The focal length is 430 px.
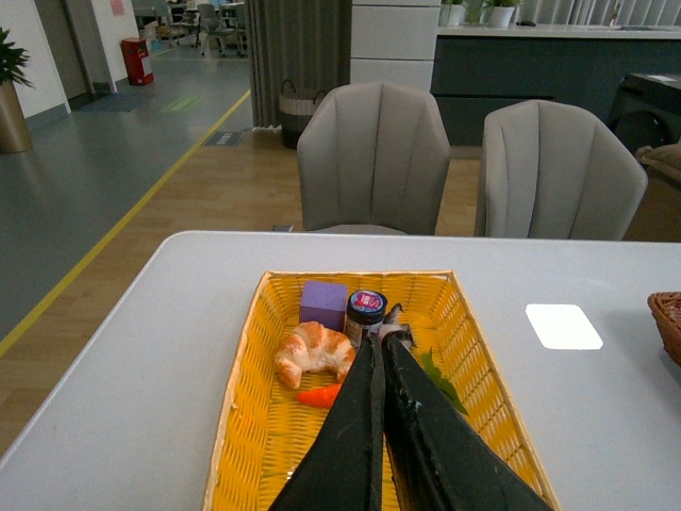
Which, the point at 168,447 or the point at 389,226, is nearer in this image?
the point at 168,447

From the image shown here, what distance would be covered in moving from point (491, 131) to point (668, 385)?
0.742 m

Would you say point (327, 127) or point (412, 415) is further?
point (327, 127)

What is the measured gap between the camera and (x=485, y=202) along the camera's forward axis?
3.495 feet

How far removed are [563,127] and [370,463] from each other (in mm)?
1261

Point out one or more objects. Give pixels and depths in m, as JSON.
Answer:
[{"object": "croissant", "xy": [314, 352], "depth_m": 0.503}, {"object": "yellow tray", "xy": [256, 427], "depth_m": 0.434}]

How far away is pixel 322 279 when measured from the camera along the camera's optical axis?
607mm

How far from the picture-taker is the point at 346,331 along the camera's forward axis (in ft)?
1.741

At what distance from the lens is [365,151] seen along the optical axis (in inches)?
46.98

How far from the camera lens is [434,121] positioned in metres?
1.084

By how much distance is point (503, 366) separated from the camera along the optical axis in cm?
54.7

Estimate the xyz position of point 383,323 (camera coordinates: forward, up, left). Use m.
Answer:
(0.558, -0.081, -0.057)

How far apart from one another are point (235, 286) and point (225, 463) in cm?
36.3

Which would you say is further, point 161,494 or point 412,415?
point 161,494

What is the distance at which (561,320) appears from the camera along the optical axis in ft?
2.079

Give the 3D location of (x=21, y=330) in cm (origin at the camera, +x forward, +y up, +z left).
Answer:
(162.7, -26.7, 123.2)

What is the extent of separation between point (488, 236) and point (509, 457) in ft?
2.484

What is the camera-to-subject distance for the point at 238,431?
40.1 cm
